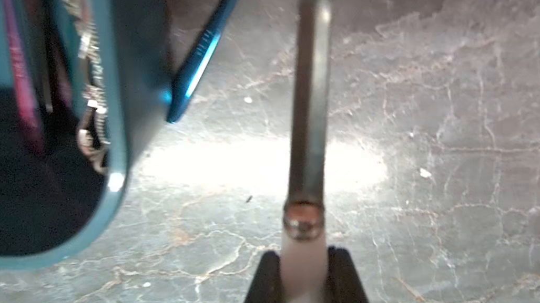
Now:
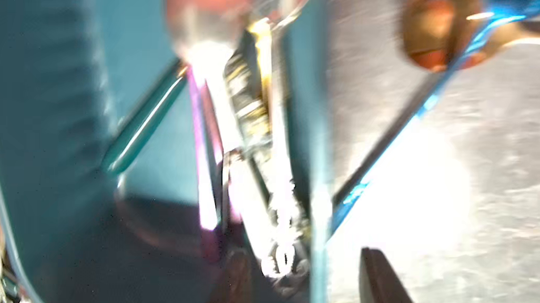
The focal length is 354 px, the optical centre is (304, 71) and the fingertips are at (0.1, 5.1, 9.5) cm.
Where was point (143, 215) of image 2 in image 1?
out of view
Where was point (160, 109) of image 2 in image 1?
out of view
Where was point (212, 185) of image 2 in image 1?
[26, 49]
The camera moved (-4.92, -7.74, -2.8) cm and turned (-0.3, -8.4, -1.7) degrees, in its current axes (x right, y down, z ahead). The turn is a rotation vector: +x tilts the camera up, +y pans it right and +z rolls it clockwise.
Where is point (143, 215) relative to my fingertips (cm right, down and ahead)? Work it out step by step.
Same point in image 1: out of view, so can't triangulate
Estimated depth ≈ 23.3 cm
Right of the camera ≈ -10.6 cm
Down from the camera ≈ 8.9 cm
Offset = (right, down, depth) − fingertips = (-10.6, 8.9, 23.3) − (0.1, 5.1, 9.5) = (-10.7, 3.8, 13.8) cm
Between the fingers? no
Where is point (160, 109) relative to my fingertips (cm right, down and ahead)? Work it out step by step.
Same point in image 1: out of view, so can't triangulate
Estimated depth ≈ 20.6 cm
Right of the camera = (x − centre x) × depth / focal length = (160 − 304) × 20.6 / 354 = -8.4 cm
Down from the camera = (y − centre y) × depth / focal length = (109 − 71) × 20.6 / 354 = 2.2 cm
Offset = (right, down, depth) − fingertips = (-8.4, 2.2, 20.6) − (0.1, 5.1, 9.5) = (-8.5, -2.9, 11.1) cm
Between the fingers? no
